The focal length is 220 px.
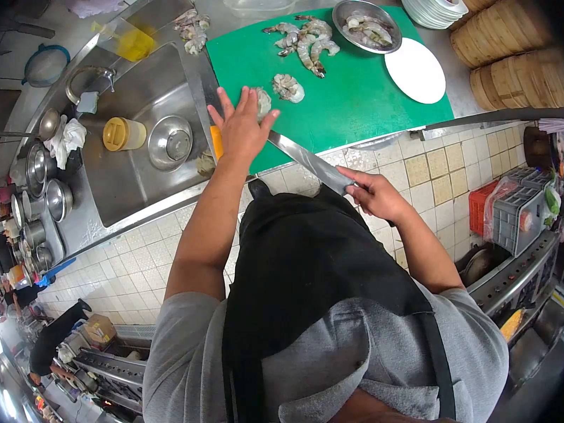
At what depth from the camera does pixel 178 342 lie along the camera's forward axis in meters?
0.185

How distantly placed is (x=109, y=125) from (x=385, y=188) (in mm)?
974

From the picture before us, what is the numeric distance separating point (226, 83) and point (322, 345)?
528mm

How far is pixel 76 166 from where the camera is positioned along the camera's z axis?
513mm

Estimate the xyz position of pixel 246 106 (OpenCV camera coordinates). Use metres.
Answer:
(-0.070, -0.213, 0.401)

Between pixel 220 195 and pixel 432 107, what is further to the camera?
pixel 432 107

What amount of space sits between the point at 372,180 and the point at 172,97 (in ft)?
2.806

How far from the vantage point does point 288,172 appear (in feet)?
4.309

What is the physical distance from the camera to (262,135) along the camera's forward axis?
40.1cm

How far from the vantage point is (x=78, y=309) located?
5.982ft

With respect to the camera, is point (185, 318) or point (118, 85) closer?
point (185, 318)

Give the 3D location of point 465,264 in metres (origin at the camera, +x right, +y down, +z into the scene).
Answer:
(1.535, 0.430, 1.284)

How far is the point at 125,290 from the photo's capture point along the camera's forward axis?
1627 mm

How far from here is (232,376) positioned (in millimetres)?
142

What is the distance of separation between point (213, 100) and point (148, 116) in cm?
56.1

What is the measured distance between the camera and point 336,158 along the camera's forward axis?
50.87 inches

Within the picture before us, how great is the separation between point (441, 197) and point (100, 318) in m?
3.478

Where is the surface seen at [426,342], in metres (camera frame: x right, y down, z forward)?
(0.133, 0.117, 0.137)

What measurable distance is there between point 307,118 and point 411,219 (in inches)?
11.94

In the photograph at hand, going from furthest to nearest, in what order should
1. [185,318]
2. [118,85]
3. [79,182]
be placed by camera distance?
1. [118,85]
2. [79,182]
3. [185,318]

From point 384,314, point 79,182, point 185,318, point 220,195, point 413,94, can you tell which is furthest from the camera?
point 79,182

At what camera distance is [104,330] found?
155.8cm
